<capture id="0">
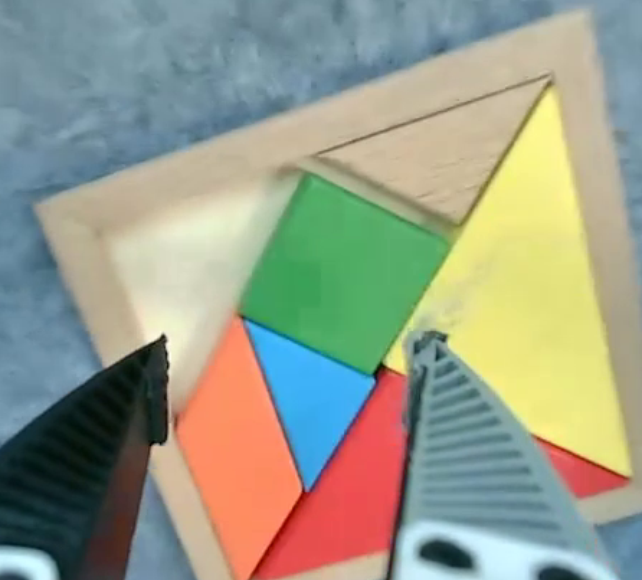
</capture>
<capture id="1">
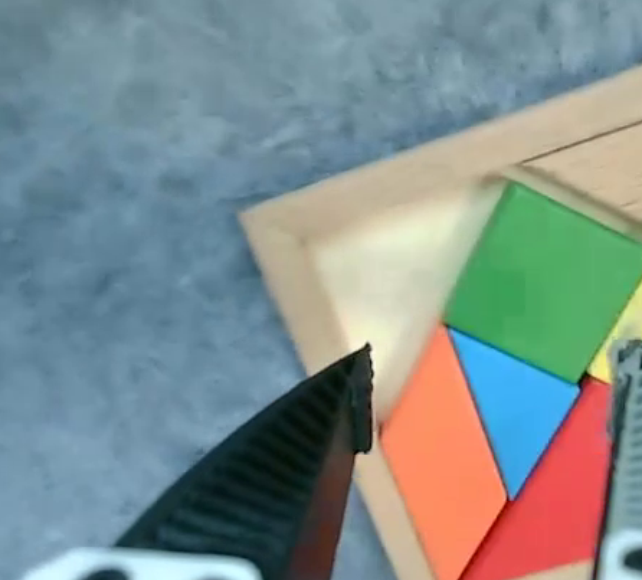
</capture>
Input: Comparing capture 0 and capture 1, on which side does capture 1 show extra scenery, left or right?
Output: left
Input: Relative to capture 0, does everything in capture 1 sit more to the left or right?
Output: right
